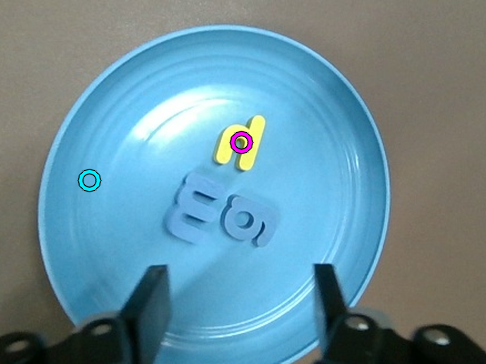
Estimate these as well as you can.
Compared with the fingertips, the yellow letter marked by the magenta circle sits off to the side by 0.5 centimetres to the left.
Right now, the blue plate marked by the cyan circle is 11.0 centimetres from the gripper tips.
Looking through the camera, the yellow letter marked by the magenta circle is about 25.6 centimetres away.
